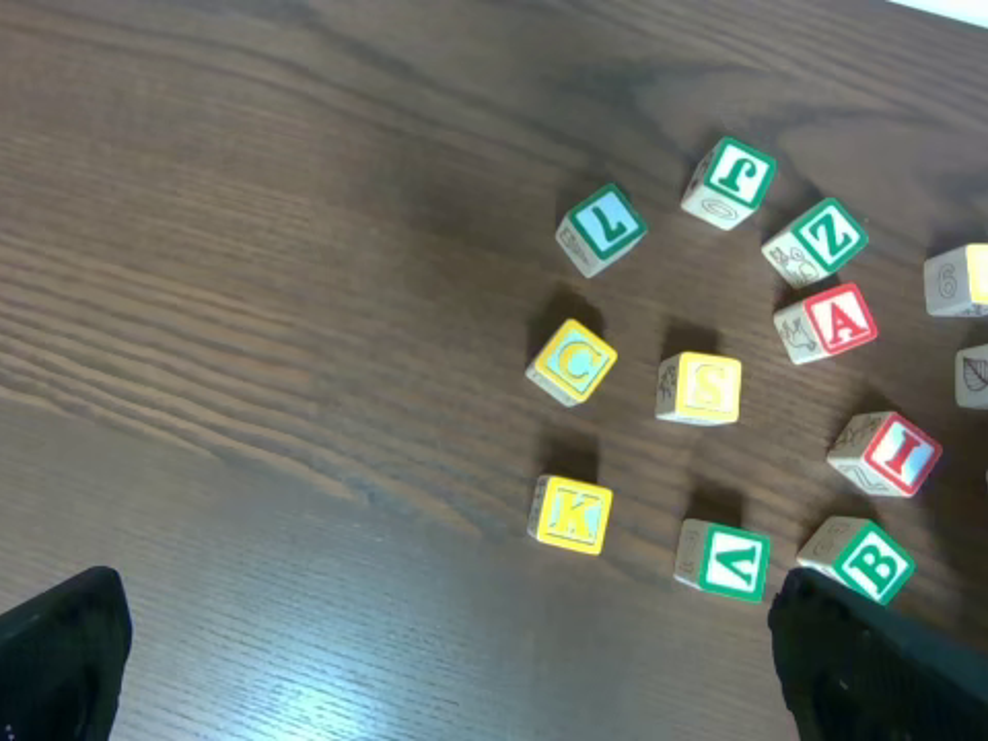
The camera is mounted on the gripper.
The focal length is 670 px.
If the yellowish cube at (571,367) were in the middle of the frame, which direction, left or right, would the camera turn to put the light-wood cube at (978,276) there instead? Right.
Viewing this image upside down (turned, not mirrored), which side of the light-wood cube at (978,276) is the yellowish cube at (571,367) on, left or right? Right.
